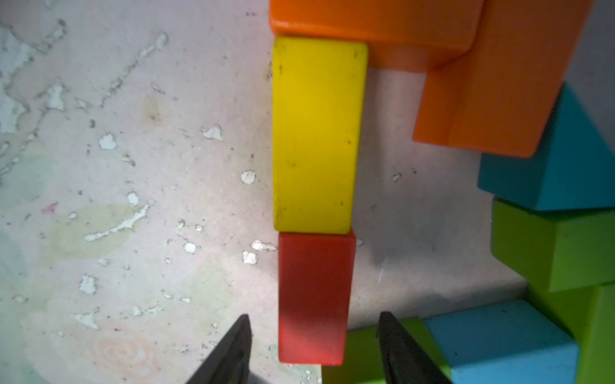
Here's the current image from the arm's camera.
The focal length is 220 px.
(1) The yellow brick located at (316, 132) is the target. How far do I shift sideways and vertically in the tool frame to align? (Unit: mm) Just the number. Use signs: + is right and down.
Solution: 2, -73
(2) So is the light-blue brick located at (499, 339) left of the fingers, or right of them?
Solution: right
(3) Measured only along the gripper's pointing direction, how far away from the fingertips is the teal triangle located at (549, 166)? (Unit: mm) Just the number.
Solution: 7
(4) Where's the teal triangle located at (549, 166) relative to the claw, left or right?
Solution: right
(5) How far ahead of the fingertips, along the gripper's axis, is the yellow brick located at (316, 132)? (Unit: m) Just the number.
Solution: 0.010
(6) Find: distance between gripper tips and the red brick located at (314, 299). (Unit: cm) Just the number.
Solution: 1.4
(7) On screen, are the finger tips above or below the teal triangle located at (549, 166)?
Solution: below
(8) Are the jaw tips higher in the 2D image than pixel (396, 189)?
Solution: no
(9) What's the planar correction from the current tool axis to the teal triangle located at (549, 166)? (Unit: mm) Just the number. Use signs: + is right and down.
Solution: 80, -64
